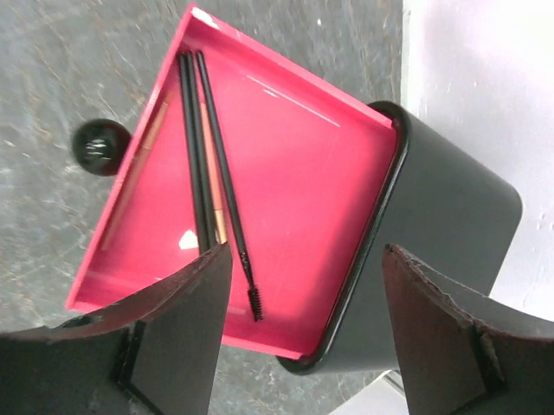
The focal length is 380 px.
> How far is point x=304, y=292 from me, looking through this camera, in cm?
Around 26.8 cm.
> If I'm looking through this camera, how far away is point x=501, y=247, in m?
About 0.318 m from the camera.
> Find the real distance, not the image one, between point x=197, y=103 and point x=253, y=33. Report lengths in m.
I'd say 0.153 m.
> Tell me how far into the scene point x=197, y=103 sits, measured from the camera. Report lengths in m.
0.229 m.
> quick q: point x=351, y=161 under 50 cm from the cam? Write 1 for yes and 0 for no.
1
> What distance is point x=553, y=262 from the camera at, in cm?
Estimated at 37.7 cm.
